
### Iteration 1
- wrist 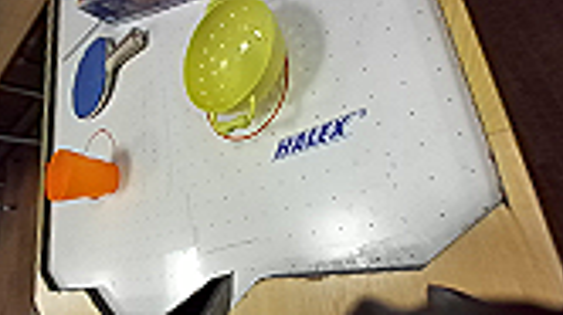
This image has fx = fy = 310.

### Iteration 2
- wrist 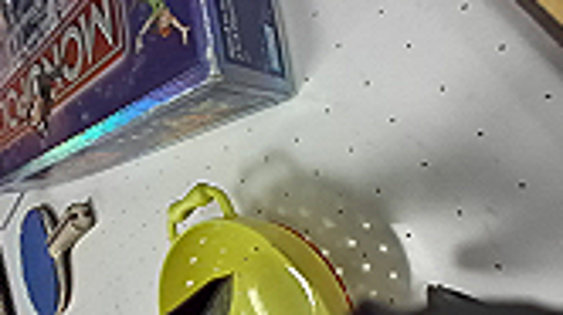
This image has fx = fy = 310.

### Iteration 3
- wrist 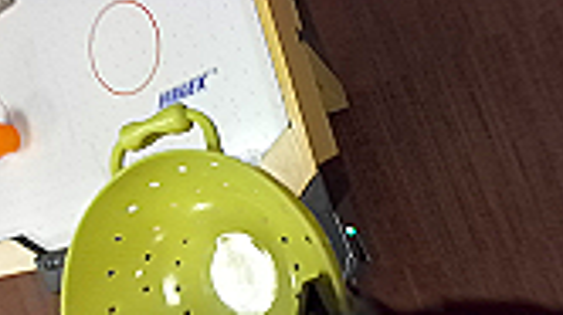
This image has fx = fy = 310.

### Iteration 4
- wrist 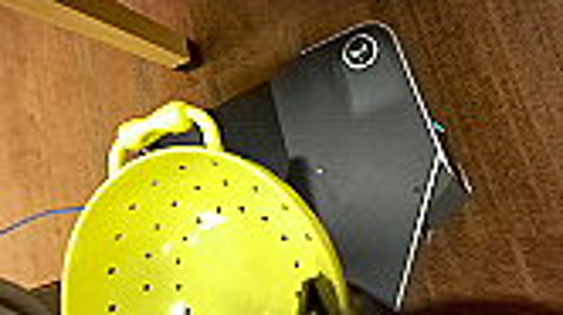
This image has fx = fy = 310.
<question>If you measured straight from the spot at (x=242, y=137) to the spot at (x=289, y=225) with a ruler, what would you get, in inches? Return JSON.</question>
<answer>{"value_in": 19.0}</answer>
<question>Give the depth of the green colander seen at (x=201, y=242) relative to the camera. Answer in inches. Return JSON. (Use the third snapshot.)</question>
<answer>{"value_in": 7.6}</answer>
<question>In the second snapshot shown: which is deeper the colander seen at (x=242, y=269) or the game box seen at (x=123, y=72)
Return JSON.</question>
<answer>{"value": "colander"}</answer>
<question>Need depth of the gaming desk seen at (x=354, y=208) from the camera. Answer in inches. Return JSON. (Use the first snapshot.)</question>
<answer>{"value_in": 10.0}</answer>
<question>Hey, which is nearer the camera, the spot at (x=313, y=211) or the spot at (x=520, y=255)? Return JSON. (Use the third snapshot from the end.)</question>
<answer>{"value": "spot at (x=520, y=255)"}</answer>
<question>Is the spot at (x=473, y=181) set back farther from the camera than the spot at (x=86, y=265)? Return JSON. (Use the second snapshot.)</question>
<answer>{"value": false}</answer>
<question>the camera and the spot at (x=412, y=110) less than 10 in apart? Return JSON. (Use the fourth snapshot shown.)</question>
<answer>{"value": false}</answer>
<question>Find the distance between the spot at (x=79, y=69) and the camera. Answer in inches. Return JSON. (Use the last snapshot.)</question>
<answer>{"value_in": 53.7}</answer>
